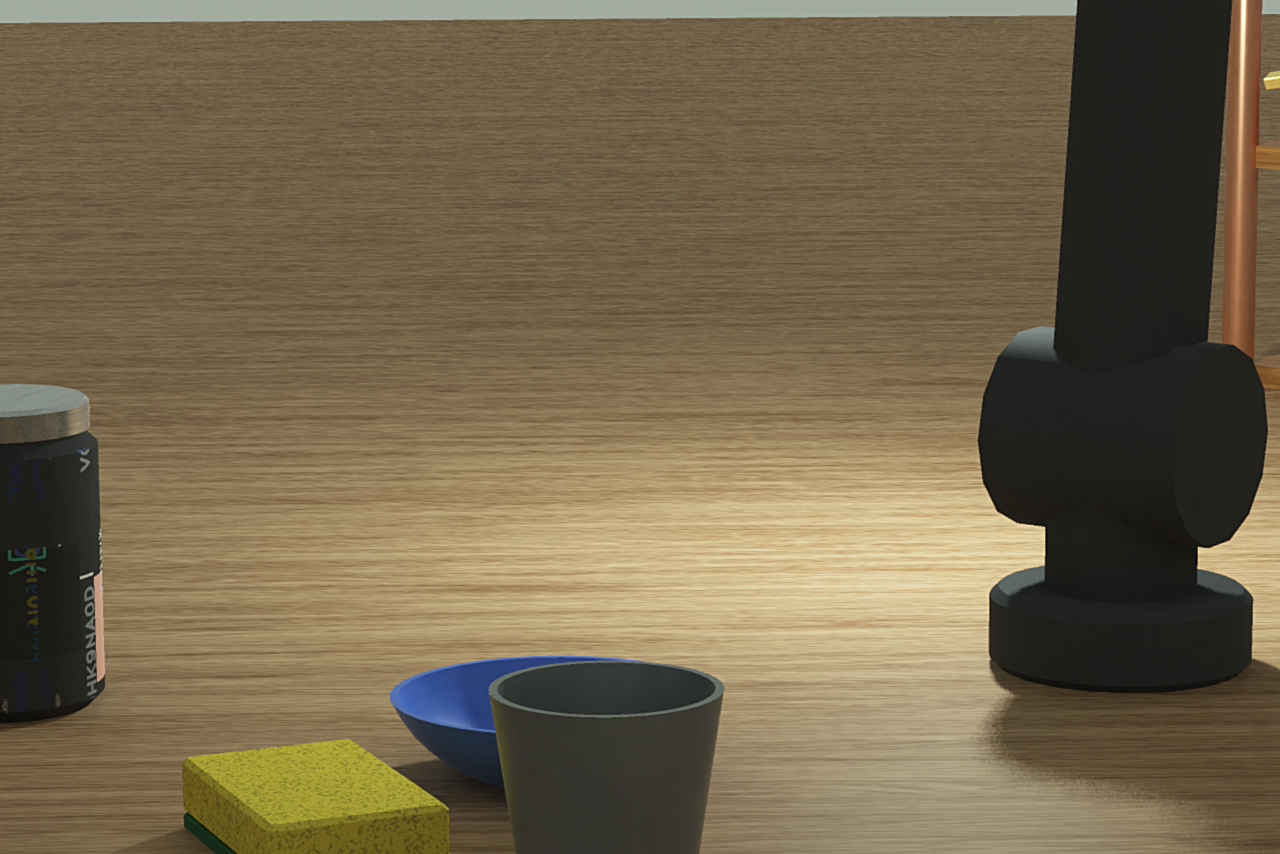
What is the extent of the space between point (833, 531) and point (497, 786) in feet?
1.71

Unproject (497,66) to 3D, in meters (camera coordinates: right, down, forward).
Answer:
(-0.185, -0.467, 4.953)

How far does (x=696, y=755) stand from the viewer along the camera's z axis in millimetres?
1291

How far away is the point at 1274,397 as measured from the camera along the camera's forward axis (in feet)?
7.82

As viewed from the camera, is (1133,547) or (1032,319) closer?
(1133,547)

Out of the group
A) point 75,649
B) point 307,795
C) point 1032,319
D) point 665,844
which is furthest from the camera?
point 1032,319

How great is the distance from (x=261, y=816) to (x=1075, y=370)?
46.6cm

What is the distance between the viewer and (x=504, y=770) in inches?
51.31

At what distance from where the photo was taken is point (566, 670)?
1344mm

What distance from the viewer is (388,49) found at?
17.220 ft

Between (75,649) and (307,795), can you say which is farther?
(75,649)

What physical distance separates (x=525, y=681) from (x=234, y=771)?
0.461 ft

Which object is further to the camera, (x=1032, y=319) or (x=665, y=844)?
(x=1032, y=319)

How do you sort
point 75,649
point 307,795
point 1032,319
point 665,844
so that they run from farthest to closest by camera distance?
point 1032,319, point 75,649, point 307,795, point 665,844

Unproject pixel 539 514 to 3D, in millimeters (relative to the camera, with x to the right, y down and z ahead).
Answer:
(-53, 46, 2028)

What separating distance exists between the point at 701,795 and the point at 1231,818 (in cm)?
24.8

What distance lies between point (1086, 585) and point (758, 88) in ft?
9.82

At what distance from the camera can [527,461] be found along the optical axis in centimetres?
218.0

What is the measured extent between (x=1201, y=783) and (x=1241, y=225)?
3.169 ft

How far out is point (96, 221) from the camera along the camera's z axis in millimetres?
3318

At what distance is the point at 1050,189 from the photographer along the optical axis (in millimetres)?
3527

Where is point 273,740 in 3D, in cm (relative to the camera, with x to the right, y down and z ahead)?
(-15.0, 12.8, 156.5)

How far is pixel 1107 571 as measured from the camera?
1.65m
